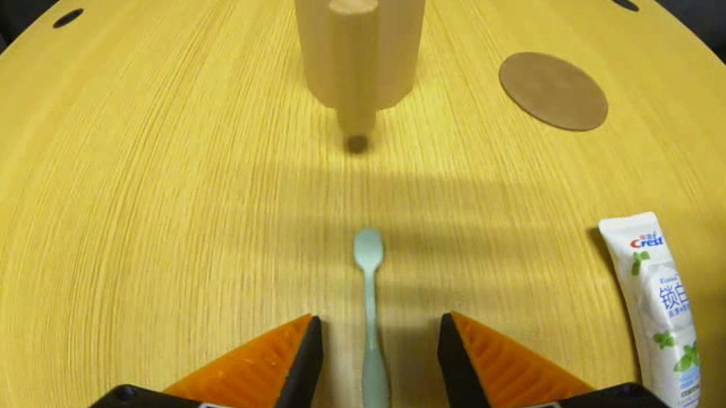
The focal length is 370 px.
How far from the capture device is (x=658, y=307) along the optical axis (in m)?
0.122

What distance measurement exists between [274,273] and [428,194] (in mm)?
88

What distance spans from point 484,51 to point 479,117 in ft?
0.265

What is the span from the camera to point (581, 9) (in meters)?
0.295

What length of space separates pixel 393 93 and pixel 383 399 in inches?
7.17

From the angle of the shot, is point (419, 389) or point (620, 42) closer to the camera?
point (419, 389)

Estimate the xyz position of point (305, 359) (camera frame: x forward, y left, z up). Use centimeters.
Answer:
(11.5, 2.1, -6.2)

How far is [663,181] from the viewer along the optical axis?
18.3cm

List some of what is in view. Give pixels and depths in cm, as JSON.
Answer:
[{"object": "toothbrush", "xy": [375, 374], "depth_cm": 13.6}]

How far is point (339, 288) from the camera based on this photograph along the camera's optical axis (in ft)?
0.522

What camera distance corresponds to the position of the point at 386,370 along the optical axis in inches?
5.50

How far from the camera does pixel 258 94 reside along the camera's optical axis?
219mm

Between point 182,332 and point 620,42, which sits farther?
point 620,42

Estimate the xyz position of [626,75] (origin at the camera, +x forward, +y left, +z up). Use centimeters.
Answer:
(23.8, -23.3, 12.5)

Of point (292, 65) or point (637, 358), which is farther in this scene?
point (292, 65)

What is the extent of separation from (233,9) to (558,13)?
32.8 cm

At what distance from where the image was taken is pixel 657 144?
0.200 meters

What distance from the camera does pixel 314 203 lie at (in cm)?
18.0
